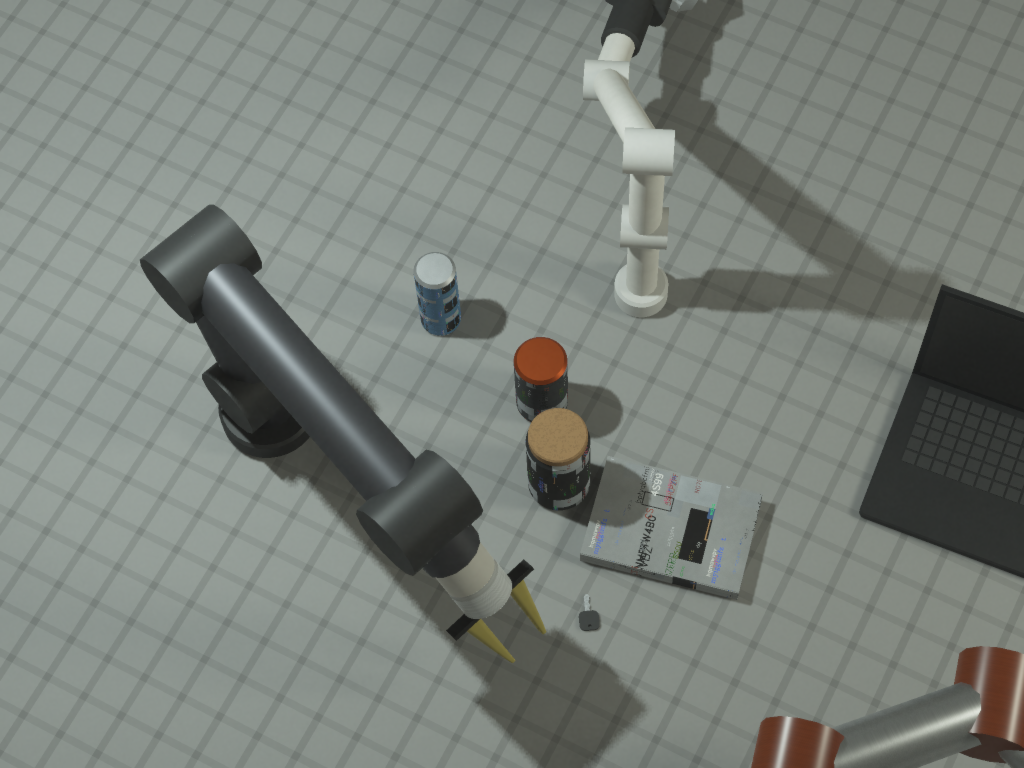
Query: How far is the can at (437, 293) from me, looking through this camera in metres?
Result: 2.57
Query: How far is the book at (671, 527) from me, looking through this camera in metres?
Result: 2.53
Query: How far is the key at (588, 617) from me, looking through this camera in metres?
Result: 2.50
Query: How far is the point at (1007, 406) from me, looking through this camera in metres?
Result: 2.60
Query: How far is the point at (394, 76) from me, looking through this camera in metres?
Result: 2.86
